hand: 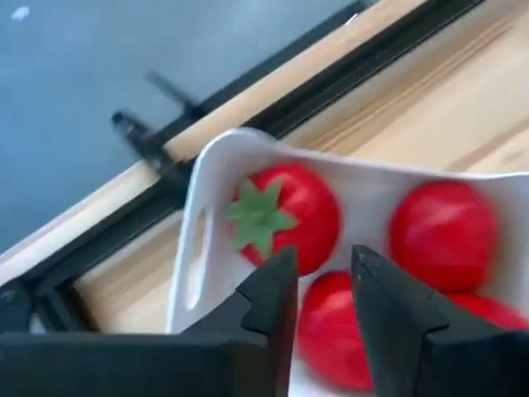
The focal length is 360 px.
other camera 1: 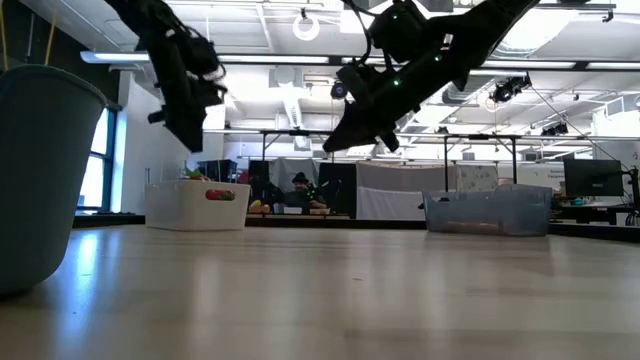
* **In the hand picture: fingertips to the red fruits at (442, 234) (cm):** 9.6
